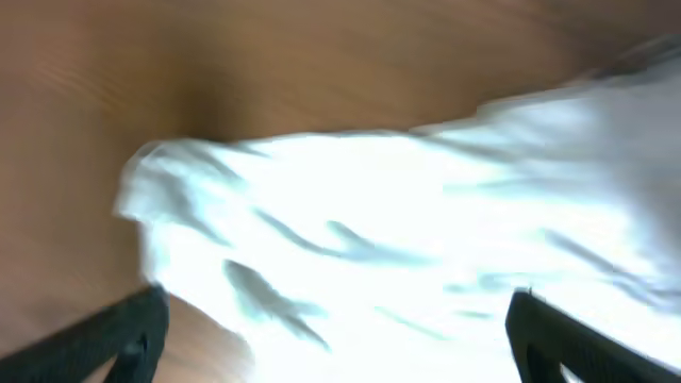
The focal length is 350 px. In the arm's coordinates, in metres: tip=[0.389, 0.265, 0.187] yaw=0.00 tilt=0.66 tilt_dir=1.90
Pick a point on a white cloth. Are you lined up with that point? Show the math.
White cloth: at (391, 227)
Where the gripper would land if lowered straight down: (395, 278)
Gap right in the picture ≈ -0.003 m
Gap up in the picture ≈ 0.042 m
Picture right, in the arm's axes = (cos(yaw), sin(yaw)) = (cos(0.00), sin(0.00)) = (1.000, 0.000)
Picture up, in the arm's axes = (-sin(yaw), cos(yaw)) = (0.000, 1.000)
Move = gap right · picture right + gap up · picture up = -0.003 · (1.000, 0.000) + 0.042 · (0.000, 1.000) = (-0.003, 0.042) m
New position = tip + move = (0.389, 0.265) + (-0.003, 0.042) = (0.386, 0.307) m
Length of the move = √((-0.003)² + 0.042²) = 0.042 m
Lined up (within 0.02 m)? 0.042 ≥ 0.02, so no
